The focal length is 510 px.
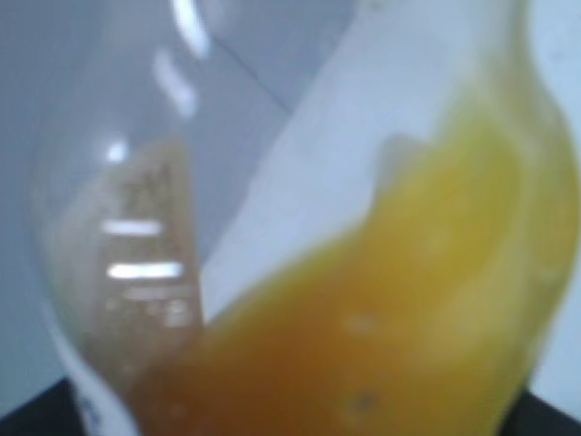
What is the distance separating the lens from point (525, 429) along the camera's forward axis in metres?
0.071

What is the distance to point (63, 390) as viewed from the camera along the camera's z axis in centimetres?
7.9

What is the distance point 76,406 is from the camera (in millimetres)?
75

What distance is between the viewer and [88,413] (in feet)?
0.242
